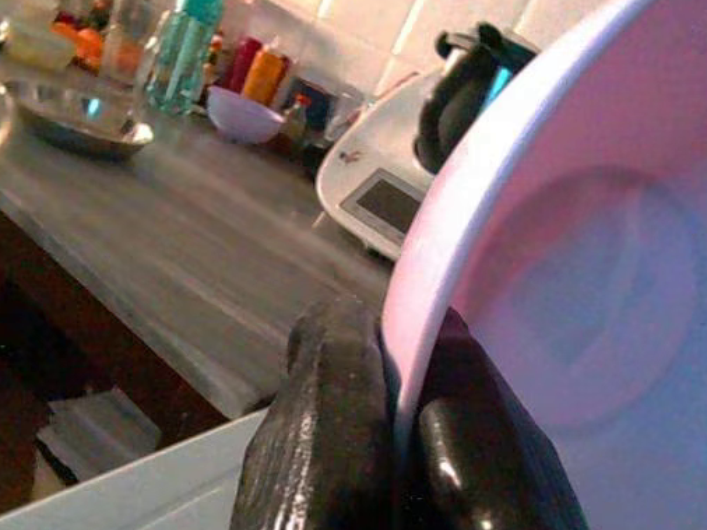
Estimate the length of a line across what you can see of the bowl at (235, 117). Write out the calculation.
Physical size ≈ 11.6 cm
Opposite edges: (208, 105), (274, 134)
Apparent size = √((274 - 208)² + (134 - 105)²) = 72 px
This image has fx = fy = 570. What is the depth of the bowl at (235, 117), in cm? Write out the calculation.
Distance from the camera = focal length × physical size / apparent size = 570 × 11.6 / 72 = 91.8 cm
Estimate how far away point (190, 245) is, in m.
0.489
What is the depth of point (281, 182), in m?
0.849
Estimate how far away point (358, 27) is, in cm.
104.8
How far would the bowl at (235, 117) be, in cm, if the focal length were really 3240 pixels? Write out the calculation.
Distance from the camera = focal length × physical size / apparent size = 3240 × 11.6 / 72 = 522.0 cm
